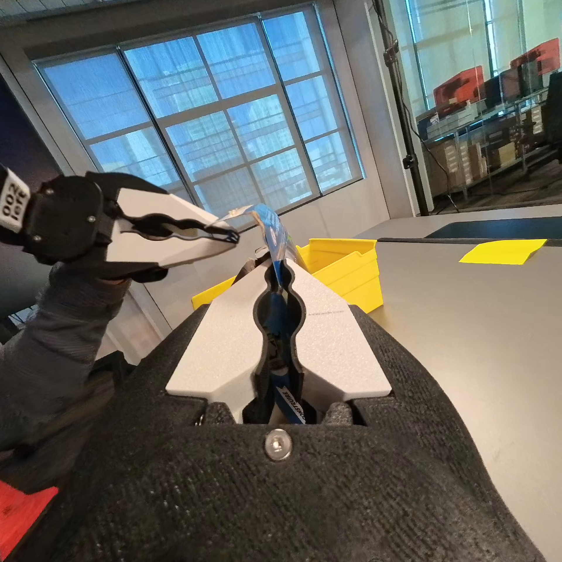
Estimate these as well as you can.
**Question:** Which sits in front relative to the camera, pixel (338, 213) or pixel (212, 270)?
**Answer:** pixel (212, 270)

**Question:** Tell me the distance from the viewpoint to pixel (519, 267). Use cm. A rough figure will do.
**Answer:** 31

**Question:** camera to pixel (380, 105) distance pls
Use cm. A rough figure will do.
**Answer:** 283

